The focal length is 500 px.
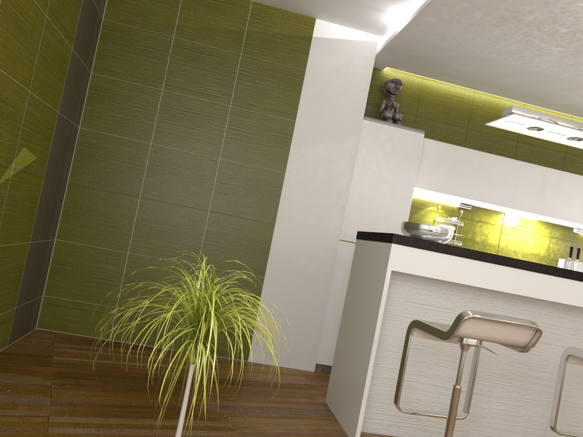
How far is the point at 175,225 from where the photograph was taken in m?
3.82

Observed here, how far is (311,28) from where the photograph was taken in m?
4.00

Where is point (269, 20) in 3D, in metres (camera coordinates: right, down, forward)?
(-0.17, -1.55, 3.95)

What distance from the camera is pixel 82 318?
3707 mm

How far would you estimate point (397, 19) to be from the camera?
12.3ft

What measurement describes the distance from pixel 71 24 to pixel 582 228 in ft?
15.2

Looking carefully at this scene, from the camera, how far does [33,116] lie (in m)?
2.79

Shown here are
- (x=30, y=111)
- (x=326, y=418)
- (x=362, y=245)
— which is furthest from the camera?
(x=362, y=245)

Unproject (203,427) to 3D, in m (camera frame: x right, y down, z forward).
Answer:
(-0.44, 1.03, 2.50)

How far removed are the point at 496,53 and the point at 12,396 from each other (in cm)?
382

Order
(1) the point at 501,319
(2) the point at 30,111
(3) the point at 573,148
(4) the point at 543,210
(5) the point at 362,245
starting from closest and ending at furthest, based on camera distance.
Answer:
(1) the point at 501,319 → (2) the point at 30,111 → (5) the point at 362,245 → (4) the point at 543,210 → (3) the point at 573,148

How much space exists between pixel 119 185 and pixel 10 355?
1.37 m

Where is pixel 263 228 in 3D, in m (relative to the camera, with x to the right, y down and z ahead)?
(-0.22, 0.08, 3.93)

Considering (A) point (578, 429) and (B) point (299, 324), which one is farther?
(B) point (299, 324)

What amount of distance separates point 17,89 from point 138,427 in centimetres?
175

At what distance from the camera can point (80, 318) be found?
12.2ft

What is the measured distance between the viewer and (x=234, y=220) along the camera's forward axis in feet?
12.8

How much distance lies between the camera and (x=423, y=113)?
15.3 feet

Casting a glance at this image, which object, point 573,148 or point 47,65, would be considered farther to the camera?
point 573,148

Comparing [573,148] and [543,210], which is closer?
[543,210]

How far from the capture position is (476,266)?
2773 mm

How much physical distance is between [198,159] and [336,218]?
1.17m

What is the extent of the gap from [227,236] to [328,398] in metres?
1.40
